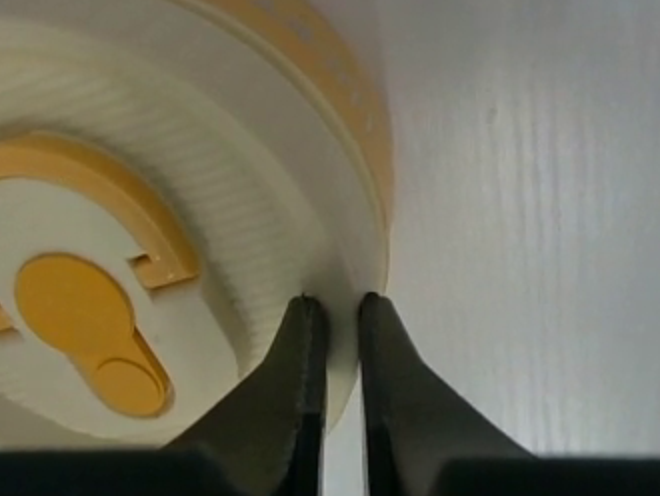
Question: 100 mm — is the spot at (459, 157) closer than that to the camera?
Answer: no

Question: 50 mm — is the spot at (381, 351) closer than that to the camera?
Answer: no

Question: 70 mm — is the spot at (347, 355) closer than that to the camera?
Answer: no

